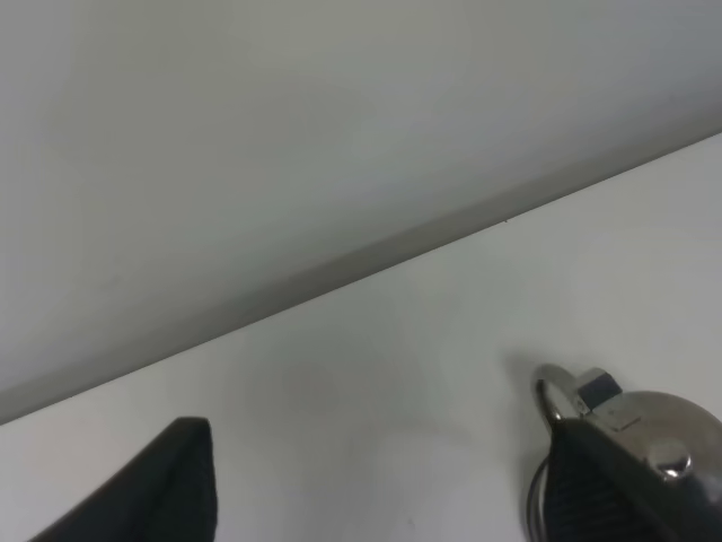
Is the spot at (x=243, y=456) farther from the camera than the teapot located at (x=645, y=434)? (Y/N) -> Y
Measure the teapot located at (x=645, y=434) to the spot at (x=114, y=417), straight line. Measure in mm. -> around 307 millimetres
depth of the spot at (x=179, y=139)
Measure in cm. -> around 33.7 centimetres
